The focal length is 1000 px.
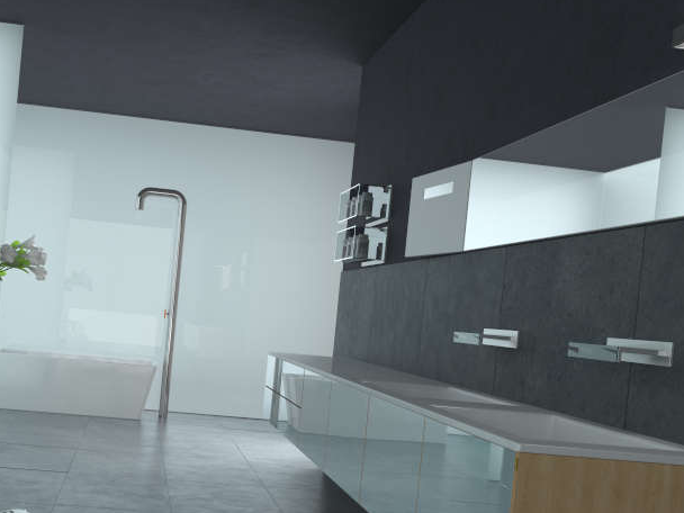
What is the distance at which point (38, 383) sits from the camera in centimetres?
1136

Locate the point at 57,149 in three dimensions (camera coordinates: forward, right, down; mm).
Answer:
(12683, -3637, -1381)

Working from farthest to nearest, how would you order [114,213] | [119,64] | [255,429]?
[114,213], [255,429], [119,64]

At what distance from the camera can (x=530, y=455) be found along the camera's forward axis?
2.95m

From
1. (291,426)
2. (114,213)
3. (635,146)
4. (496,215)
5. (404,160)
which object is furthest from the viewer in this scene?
(114,213)

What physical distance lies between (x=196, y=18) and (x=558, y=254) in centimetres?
481

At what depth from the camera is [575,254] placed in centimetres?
445

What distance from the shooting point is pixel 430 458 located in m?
3.73

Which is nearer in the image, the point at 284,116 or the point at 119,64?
the point at 119,64

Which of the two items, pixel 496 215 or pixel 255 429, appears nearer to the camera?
pixel 496 215

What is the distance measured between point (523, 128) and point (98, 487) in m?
4.03

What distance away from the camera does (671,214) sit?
3.68 metres

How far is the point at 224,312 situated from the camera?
1302cm

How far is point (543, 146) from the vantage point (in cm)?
490

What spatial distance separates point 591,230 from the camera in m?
4.29

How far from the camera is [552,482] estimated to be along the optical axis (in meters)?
2.96

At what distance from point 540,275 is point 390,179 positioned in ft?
10.8

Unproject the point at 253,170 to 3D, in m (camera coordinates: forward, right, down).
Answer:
(13.18, -1.16, -1.13)

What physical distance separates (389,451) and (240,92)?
24.3 feet

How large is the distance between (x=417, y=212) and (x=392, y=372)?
107 centimetres

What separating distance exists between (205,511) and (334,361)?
1.55 meters

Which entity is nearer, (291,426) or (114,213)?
(291,426)

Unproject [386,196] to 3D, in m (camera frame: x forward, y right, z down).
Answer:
(7.89, 0.34, -0.46)
